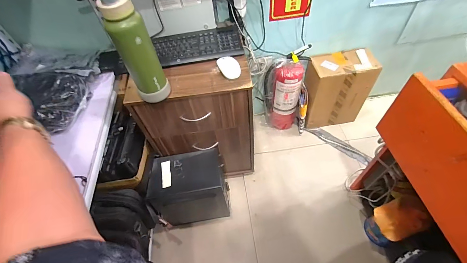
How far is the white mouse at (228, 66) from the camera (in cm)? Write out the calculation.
Endpoints: (218, 68), (240, 68)
True size ≈ 7.4 cm
Size in the image = 240 - 218 = 22 px
Focal length ≈ 240 px
Distance from the camera = focal length × true size / size in the image = 240 × 7.4 / 22 = 80.7 cm
